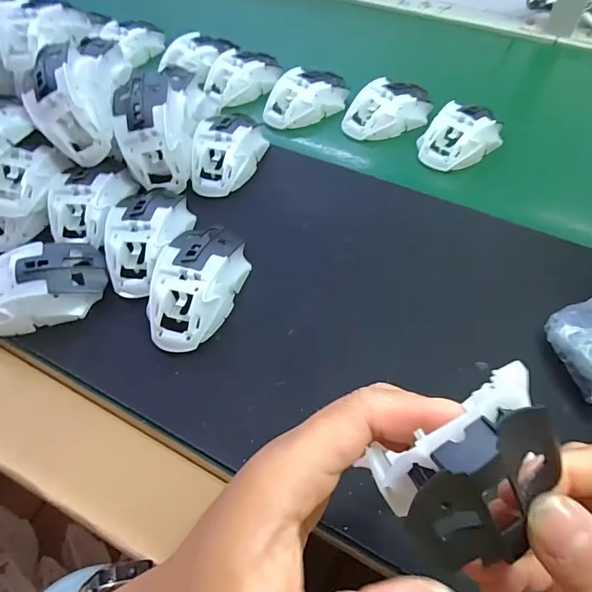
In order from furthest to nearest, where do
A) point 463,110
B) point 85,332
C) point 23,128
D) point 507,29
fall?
point 507,29, point 463,110, point 23,128, point 85,332

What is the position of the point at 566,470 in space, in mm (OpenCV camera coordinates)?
(92, 59, 140)

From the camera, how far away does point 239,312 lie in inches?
13.47

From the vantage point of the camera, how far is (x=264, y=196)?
40.9 cm

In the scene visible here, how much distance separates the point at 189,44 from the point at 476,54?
18.72 inches

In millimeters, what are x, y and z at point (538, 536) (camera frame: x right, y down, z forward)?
(73, 72, 124)

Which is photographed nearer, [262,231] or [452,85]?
[262,231]

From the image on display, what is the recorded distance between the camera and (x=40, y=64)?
37.4cm

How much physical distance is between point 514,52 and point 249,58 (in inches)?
17.61

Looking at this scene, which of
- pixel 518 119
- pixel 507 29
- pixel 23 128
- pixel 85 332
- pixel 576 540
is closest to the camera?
pixel 576 540

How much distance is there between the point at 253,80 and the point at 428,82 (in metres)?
0.392

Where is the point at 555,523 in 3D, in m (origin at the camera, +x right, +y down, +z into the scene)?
(0.077, 0.068, 0.123)

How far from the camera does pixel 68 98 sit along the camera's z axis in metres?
0.362

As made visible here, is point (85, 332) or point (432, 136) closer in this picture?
point (85, 332)

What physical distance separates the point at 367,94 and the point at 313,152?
10.1cm

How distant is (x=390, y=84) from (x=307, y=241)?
0.232 m

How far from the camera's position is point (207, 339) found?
32.5cm

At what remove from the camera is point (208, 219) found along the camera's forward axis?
1.302 ft

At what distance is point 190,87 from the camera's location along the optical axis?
429 mm

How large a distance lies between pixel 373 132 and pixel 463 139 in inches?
3.78

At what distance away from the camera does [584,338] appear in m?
0.289

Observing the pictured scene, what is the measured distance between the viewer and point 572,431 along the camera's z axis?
28.2cm

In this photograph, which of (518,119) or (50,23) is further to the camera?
(518,119)
